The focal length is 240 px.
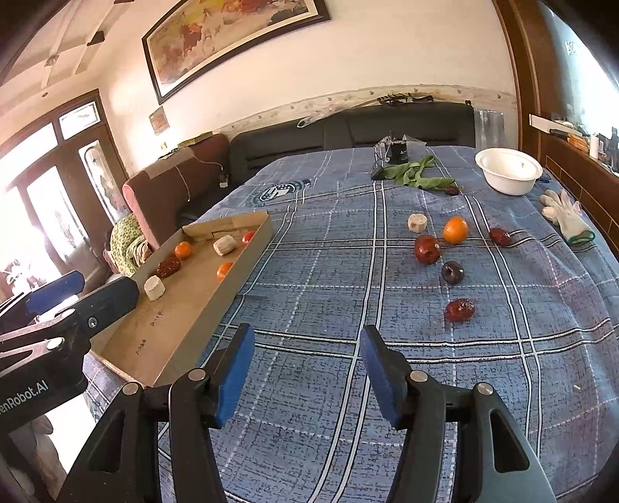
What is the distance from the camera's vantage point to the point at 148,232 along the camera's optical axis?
1382mm

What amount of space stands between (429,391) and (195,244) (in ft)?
1.463

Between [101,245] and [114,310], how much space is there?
3484 mm

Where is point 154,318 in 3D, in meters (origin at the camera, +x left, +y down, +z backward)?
(0.202, 0.069, -0.268)

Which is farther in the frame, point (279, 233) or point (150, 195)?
point (150, 195)

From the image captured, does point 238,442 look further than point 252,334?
Yes

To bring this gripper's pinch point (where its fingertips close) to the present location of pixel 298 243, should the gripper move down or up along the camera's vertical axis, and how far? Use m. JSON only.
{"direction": "up", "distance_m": 0.070}

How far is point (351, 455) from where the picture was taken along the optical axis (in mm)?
121

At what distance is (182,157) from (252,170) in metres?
0.546

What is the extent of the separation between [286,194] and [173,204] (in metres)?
1.329

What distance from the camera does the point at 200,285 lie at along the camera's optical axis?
30.5 centimetres

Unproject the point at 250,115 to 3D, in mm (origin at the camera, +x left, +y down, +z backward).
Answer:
(443, -1228, -1610)

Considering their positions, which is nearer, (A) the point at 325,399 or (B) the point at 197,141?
(A) the point at 325,399

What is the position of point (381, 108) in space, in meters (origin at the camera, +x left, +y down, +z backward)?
(-0.446, -0.932, -1.126)

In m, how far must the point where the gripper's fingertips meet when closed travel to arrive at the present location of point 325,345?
0.081

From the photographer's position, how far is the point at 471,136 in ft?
3.077

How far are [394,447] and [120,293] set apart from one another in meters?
0.187

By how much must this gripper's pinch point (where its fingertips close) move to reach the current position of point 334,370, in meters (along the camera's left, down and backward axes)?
(-0.023, 0.047, -0.050)

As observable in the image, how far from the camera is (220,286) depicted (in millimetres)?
237

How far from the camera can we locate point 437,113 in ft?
3.203

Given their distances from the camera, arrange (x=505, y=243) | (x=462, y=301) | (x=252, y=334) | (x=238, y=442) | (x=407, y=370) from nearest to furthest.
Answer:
(x=407, y=370) → (x=252, y=334) → (x=238, y=442) → (x=462, y=301) → (x=505, y=243)

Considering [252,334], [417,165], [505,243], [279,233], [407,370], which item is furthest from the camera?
[417,165]

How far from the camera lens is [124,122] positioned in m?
2.004

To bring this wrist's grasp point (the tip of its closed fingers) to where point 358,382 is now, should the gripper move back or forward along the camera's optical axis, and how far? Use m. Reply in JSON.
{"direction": "forward", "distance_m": 0.036}

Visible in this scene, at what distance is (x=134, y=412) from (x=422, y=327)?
0.684ft

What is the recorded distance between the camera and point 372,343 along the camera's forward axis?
9.7cm

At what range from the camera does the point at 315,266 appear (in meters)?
0.291
